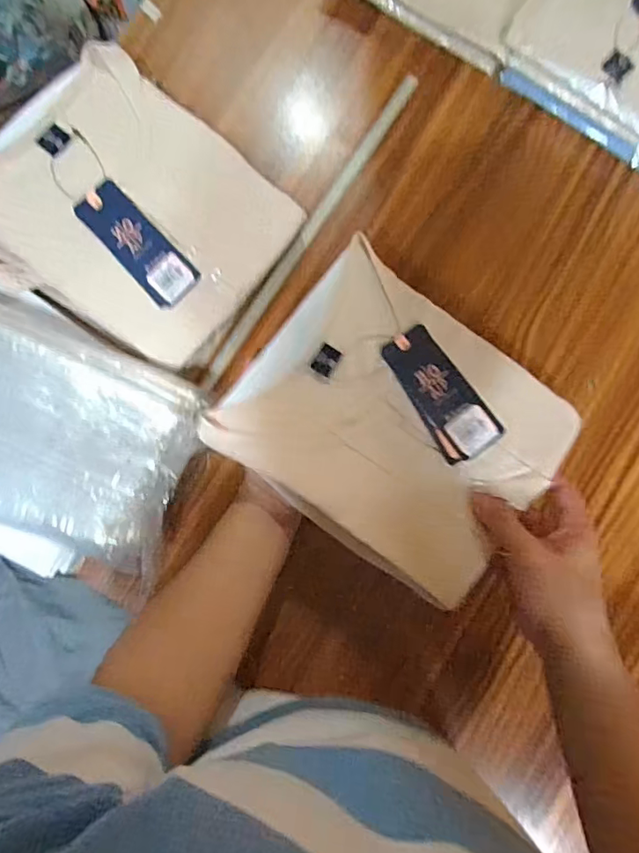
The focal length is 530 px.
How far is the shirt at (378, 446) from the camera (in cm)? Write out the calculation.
Endpoints: (292, 312), (528, 505)
Real size ≈ 25.8 cm
Apparent size = √((528 − 292)² + (505 − 312)²) = 305 px
Depth = focal length × real size / apparent size = 530 × 25.8 / 305 = 44.8 cm
